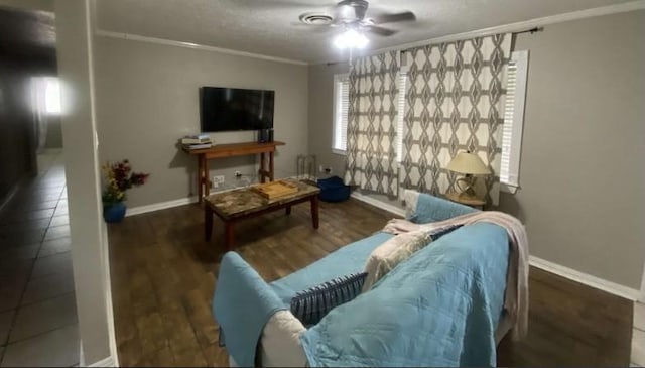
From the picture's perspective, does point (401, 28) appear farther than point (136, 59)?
No

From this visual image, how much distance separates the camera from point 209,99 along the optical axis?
156 inches

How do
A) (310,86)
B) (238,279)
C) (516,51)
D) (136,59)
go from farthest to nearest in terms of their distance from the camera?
(310,86) > (136,59) > (516,51) > (238,279)

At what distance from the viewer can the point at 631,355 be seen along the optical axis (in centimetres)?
173

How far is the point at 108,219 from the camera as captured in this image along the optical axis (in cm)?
333

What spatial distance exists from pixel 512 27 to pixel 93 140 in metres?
3.10

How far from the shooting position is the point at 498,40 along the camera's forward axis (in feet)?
8.91

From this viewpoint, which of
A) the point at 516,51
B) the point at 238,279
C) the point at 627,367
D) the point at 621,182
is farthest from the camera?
the point at 516,51

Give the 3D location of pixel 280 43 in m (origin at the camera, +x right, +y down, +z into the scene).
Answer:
(-0.47, -1.57, 3.54)

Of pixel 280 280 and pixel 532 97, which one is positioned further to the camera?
pixel 532 97

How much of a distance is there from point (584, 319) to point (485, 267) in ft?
4.40

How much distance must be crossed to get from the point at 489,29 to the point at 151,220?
3.85 metres

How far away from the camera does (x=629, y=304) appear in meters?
2.19

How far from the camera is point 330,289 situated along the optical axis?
1.25m

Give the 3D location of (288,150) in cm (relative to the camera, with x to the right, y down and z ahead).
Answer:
(-54, -53, 504)

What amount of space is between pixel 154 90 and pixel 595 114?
4157mm

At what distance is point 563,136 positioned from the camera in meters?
2.48

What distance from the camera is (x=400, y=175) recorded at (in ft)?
12.3

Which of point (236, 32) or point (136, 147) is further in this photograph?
point (136, 147)

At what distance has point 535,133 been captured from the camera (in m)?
2.64

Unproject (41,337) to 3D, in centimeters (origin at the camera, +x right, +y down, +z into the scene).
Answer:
(-141, 77, 159)

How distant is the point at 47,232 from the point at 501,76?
4.40 m

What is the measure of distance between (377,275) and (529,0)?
2.11m
